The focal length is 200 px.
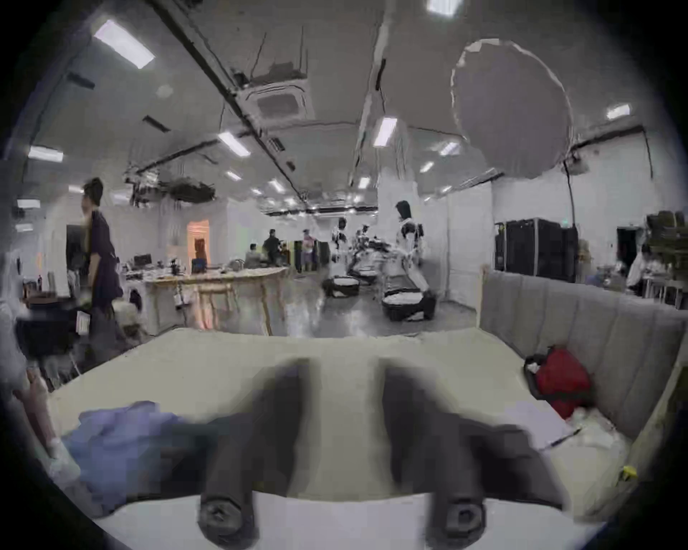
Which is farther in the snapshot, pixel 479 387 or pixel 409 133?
pixel 409 133

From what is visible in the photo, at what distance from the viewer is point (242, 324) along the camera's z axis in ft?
8.503

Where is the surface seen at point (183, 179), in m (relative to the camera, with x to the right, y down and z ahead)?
(-4.990, -2.996, 4.561)

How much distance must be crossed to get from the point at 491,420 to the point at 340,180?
8.856 metres

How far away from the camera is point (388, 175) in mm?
5580

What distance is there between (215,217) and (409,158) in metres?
6.848

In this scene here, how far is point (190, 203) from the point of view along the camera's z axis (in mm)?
6095

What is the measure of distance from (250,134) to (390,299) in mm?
4395

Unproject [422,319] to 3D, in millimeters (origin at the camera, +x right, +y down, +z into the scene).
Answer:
(1017, 576, 2471)

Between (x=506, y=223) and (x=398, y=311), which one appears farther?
(x=506, y=223)

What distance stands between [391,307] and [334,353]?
1.675 metres

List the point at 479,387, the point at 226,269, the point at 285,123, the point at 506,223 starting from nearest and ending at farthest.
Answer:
the point at 479,387
the point at 226,269
the point at 506,223
the point at 285,123

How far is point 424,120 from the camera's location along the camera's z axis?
15.720 feet

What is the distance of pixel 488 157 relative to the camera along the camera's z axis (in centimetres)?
94.8

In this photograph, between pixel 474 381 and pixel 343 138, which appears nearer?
pixel 474 381

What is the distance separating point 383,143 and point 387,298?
366.2cm

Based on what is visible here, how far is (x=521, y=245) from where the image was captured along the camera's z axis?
290.2cm

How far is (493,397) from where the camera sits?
1.505ft

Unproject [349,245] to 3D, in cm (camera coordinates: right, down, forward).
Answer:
(9.7, -57.7, 382.7)

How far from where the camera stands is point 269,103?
2.221 meters

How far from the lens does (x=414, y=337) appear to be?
40.32 inches

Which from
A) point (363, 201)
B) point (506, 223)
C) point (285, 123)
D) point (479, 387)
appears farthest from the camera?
point (363, 201)

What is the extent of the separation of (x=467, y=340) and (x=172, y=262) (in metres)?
4.618
